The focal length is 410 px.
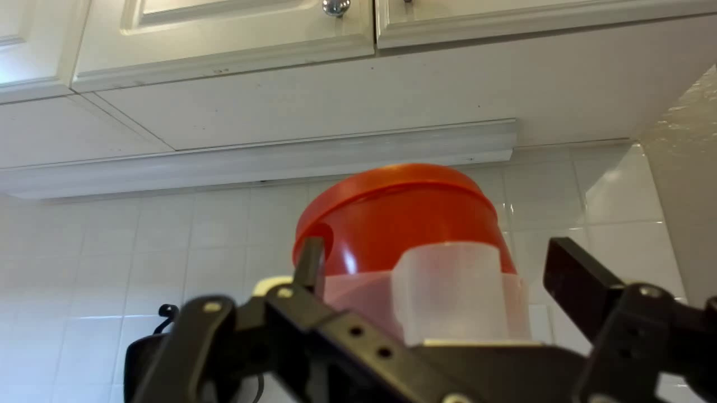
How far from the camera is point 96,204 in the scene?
0.795 meters

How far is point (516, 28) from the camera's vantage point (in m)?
0.420

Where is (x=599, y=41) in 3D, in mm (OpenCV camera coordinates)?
(253, -170, 436)

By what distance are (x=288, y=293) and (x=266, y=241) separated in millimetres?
616

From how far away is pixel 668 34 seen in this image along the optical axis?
0.429m

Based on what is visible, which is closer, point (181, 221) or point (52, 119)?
point (52, 119)

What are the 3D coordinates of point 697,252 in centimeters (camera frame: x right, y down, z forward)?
(49.4, 7.4, 60.2)

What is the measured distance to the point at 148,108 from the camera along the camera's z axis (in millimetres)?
547

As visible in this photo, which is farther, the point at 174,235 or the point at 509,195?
the point at 174,235

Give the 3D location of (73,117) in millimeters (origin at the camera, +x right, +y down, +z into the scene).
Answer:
(-393, -116, 564)

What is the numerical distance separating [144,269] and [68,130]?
268mm

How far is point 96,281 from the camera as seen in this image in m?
0.745

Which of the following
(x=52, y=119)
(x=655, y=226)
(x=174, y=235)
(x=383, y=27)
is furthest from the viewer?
(x=174, y=235)

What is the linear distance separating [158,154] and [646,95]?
722 mm

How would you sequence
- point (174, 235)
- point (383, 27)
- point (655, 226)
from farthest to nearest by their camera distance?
point (174, 235), point (655, 226), point (383, 27)

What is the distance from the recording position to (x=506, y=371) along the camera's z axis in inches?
3.46

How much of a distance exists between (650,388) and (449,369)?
35mm

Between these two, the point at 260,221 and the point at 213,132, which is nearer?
the point at 213,132

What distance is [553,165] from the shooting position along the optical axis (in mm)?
674

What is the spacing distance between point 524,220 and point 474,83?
10.34 inches

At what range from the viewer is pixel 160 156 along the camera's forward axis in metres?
0.680

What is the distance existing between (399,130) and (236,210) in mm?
331

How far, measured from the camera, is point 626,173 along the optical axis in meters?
0.653
